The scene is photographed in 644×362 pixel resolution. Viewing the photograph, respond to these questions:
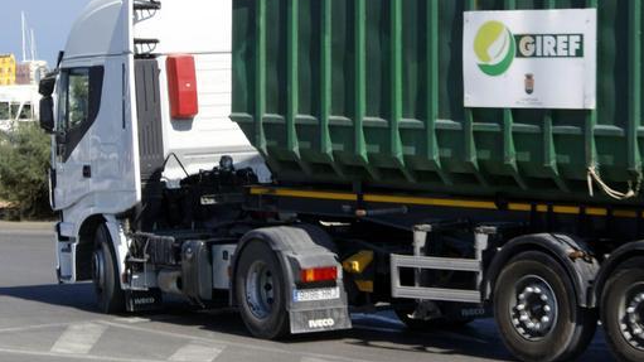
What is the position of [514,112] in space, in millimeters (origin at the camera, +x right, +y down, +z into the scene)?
(1579, -558, 13817)

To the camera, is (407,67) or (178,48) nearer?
(407,67)

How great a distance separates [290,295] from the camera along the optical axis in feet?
49.6

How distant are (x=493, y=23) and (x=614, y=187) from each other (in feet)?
5.56

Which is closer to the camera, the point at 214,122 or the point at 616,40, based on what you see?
the point at 616,40

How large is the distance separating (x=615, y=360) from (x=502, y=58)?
2.59 m

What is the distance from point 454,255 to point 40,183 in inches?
716

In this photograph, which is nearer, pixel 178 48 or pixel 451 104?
pixel 451 104

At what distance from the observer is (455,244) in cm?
1468

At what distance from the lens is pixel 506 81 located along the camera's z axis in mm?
13808

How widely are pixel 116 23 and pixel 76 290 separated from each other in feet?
15.1

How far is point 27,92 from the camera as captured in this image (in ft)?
238

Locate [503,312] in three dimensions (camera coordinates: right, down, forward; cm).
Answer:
(148, 107, 1381)

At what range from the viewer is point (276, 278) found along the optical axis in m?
15.4

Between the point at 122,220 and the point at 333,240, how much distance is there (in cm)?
306

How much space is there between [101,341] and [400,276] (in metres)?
3.00

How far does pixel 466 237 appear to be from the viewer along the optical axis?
1463cm

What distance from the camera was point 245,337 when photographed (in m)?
16.0

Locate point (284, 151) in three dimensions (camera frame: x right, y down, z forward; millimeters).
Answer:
(-356, -274, 15914)

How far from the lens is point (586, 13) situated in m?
13.2

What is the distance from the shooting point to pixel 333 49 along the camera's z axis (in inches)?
604
